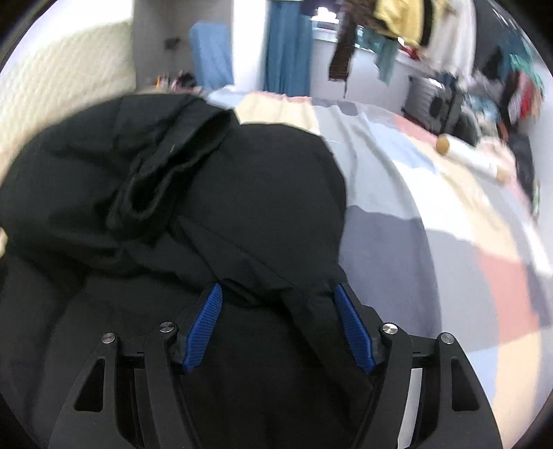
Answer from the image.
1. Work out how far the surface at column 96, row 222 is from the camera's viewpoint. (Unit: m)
0.108m
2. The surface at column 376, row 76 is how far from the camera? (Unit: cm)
141.0cm
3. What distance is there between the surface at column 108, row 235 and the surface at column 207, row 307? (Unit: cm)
9.0cm
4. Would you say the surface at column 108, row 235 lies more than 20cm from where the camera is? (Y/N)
N
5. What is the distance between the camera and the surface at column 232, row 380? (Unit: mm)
98mm
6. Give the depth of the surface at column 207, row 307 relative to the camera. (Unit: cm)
9.2cm
